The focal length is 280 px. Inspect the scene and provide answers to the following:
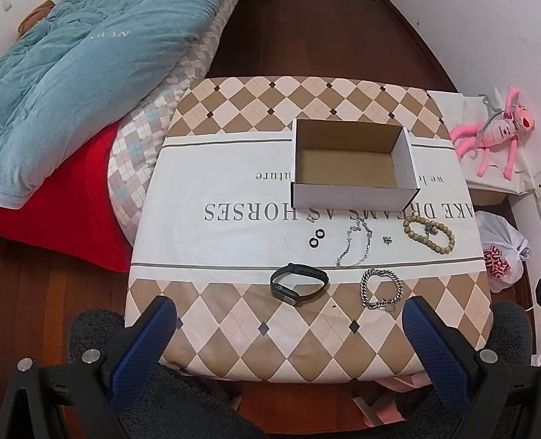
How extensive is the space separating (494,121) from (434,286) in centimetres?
77.4

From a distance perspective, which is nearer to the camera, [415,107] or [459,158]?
[415,107]

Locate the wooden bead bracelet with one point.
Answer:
[429,234]

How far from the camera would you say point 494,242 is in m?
0.646

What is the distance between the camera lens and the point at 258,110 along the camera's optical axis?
507 millimetres

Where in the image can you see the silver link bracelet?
[381,288]

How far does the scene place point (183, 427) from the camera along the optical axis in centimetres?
24.7

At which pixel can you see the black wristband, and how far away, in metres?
(298, 287), 0.365 metres

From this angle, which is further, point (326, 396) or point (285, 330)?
point (326, 396)

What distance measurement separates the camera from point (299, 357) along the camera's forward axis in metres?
0.326

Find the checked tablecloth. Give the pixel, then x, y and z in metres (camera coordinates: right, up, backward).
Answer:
(241, 334), at (-0.040, -0.154, -0.344)

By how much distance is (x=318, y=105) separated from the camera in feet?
1.657

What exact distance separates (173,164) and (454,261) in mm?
503

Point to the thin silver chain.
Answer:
(355,243)

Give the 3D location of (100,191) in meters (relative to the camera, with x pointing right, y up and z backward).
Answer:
(-0.308, 0.050, -0.429)

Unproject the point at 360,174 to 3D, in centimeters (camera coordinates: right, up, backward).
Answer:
(14.7, 7.4, -43.1)

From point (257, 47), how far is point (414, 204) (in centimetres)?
137.8

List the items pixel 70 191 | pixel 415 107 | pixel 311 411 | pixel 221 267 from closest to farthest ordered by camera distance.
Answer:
pixel 221 267 → pixel 70 191 → pixel 415 107 → pixel 311 411

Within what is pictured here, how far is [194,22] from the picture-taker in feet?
1.752

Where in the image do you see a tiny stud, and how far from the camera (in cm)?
(387,239), 38.1 cm

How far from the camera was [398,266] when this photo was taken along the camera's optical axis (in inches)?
14.40

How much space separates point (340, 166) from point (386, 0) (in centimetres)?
220.9

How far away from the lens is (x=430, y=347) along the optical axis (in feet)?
0.264
